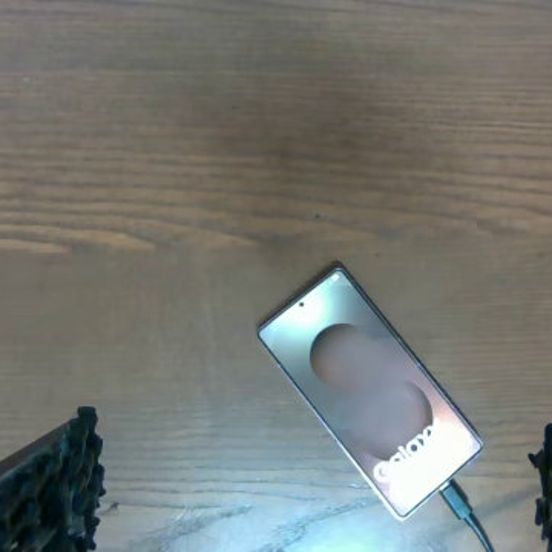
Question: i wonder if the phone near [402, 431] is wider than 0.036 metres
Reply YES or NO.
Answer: YES.

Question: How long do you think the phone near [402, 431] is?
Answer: 0.163 metres.

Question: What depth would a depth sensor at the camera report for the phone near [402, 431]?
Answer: 0.345 metres.

